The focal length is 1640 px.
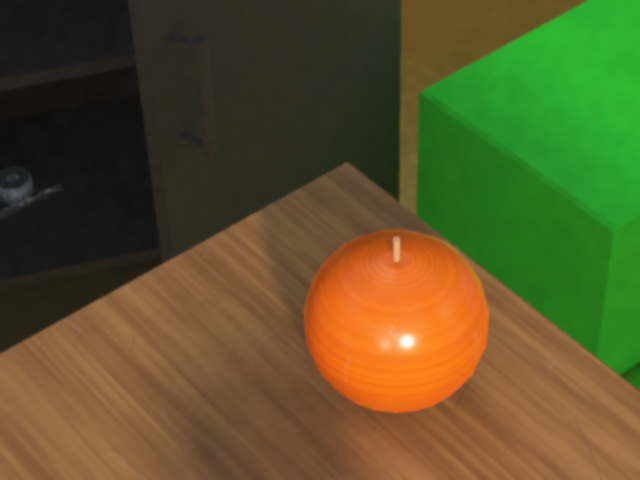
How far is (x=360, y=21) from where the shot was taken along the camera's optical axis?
5.084 ft

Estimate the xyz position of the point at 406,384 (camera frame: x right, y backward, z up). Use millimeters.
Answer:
(31, -583, -52)

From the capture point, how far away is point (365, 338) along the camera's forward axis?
0.578m

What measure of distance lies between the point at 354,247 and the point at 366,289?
0.076 feet

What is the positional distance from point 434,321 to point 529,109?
1.017 meters

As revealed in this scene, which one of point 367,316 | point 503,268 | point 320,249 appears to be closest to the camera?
point 367,316

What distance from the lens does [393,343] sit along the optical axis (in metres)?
0.576

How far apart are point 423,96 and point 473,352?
102.2cm

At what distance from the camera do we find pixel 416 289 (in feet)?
1.901

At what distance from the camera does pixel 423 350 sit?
1.895ft

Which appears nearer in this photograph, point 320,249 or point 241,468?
point 241,468

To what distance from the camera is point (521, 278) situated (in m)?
1.605

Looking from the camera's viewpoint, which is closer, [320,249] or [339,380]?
[339,380]

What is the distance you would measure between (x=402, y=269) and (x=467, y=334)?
3.3 centimetres

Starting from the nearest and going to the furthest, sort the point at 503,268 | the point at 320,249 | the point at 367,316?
the point at 367,316
the point at 320,249
the point at 503,268

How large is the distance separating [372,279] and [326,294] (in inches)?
0.74

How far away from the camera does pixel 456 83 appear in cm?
160.2

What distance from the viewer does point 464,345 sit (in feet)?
1.922

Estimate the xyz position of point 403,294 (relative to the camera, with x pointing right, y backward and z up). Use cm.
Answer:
(3.0, -57.8, -1.9)

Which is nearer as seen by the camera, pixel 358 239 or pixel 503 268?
pixel 358 239

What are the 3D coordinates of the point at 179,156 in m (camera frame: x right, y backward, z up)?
(-0.119, -1.381, 0.071)

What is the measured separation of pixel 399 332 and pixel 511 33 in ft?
4.930

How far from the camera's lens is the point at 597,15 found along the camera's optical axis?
1677mm
